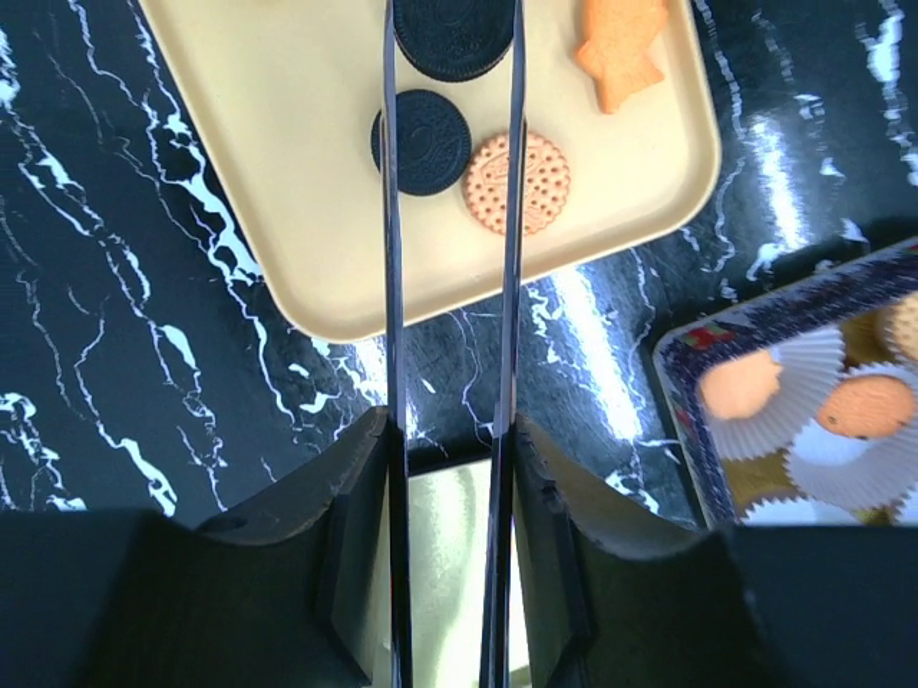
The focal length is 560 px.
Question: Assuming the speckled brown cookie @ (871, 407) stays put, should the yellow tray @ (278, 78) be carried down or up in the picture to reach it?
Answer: down

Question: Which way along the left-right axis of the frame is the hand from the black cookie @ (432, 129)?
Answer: right

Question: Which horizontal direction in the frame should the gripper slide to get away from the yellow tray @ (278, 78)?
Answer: right

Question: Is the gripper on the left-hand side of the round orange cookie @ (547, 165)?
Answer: yes

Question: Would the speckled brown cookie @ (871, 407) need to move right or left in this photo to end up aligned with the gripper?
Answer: left

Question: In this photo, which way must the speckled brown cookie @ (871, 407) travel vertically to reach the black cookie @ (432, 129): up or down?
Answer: up

